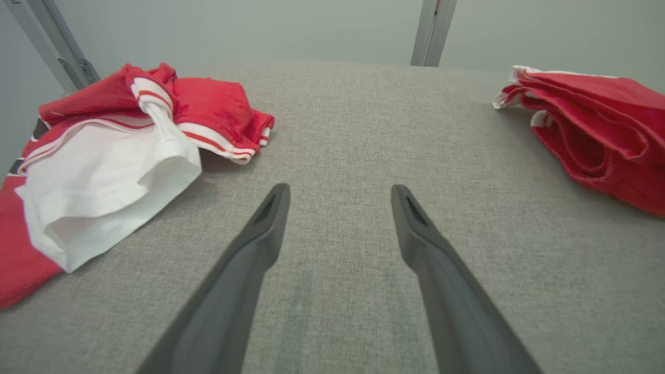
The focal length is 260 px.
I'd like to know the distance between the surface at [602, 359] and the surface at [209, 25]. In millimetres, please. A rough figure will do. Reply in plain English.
Just about 851 millimetres.
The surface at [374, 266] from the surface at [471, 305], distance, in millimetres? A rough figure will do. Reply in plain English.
It comes to 88 millimetres.
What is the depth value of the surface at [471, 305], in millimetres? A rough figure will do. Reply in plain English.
Roughly 61 millimetres from the viewpoint.
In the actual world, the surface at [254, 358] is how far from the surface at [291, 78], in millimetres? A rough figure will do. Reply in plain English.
Estimated: 293 millimetres.
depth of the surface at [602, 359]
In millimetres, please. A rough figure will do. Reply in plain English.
115 millimetres from the camera.
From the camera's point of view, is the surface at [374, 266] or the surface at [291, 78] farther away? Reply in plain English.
Looks like the surface at [291, 78].
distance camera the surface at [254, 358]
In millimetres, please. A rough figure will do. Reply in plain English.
Estimated at 118 millimetres.
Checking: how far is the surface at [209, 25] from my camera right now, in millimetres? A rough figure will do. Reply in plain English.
About 643 millimetres.
